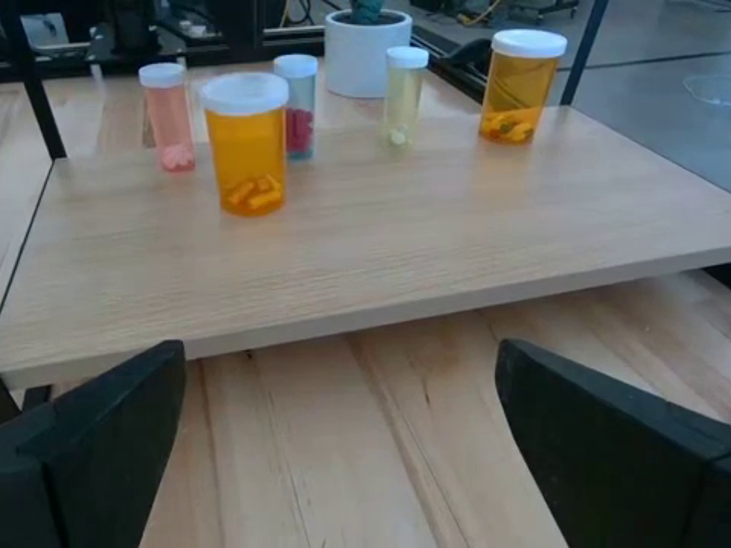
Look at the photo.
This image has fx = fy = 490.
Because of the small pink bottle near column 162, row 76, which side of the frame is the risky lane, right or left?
left
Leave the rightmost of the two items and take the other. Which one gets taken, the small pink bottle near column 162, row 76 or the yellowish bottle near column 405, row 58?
the small pink bottle
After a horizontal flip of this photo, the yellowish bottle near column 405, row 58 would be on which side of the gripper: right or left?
left
